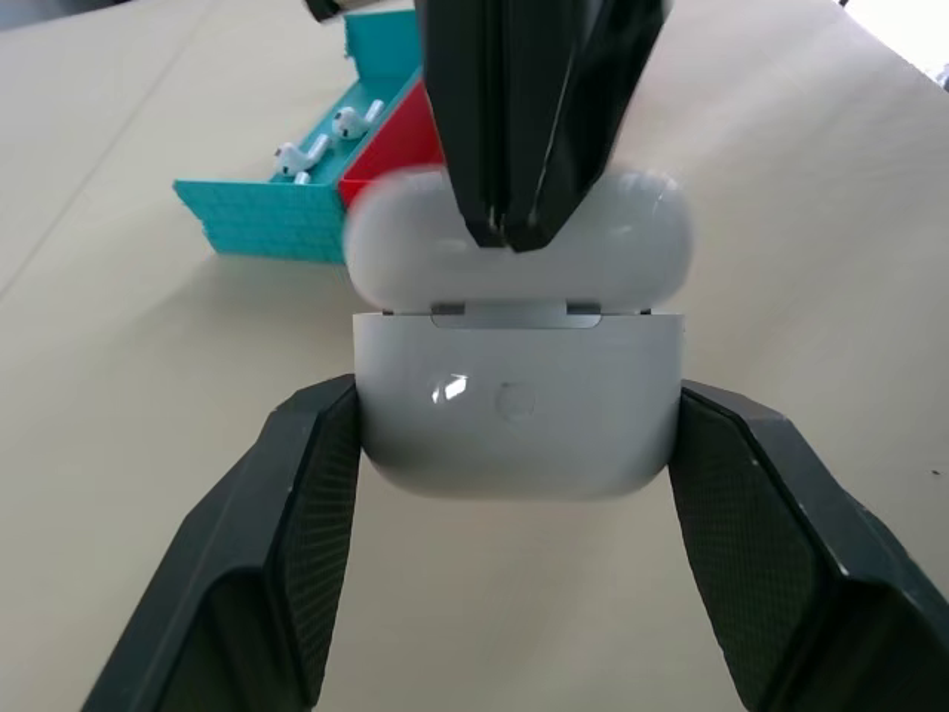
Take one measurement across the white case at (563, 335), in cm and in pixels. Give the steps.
Actual span ≈ 4.9 cm
Endpoints: (354, 334), (680, 336)
Span in the image = √((680 - 354)² + (336 - 334)²) = 326 px
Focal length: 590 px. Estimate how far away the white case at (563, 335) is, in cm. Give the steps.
Distance = focal length · actual span / span in the image = 590 · 4.9 / 326 = 8.9 cm
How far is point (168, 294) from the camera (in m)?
0.27
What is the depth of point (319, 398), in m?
0.09
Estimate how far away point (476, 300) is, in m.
0.09
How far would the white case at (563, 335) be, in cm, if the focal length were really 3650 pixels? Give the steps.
Distance = focal length · actual span / span in the image = 3650 · 4.9 / 326 = 54.9 cm
